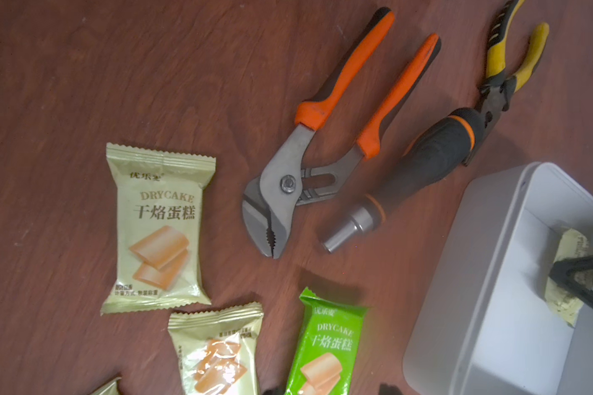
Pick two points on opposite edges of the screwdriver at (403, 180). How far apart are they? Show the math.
Real span ≈ 15.2 cm
Opposite edges: (324, 247), (480, 115)
Span in the image = sqrt((480 - 324)^2 + (247 - 115)^2) = 204 px
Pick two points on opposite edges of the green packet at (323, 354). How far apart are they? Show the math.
Real span ≈ 4.1 cm
Opposite edges: (296, 349), (354, 361)
Span in the image = sqrt((354 - 296)^2 + (361 - 349)^2) = 59 px
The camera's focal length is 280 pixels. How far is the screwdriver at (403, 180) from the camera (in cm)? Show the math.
Depth = focal length * real span / span in the image = 280 * 15.2 / 204 = 20.9 cm
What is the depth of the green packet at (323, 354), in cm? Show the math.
Depth = focal length * real span / span in the image = 280 * 4.1 / 59 = 19.5 cm
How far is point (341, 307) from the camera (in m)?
0.191
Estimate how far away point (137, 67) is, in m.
0.166
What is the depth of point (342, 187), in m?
0.209
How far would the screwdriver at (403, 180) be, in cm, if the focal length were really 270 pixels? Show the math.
Depth = focal length * real span / span in the image = 270 * 15.2 / 204 = 20.1 cm
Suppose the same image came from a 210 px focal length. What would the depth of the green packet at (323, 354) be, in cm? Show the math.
Depth = focal length * real span / span in the image = 210 * 4.1 / 59 = 14.6 cm
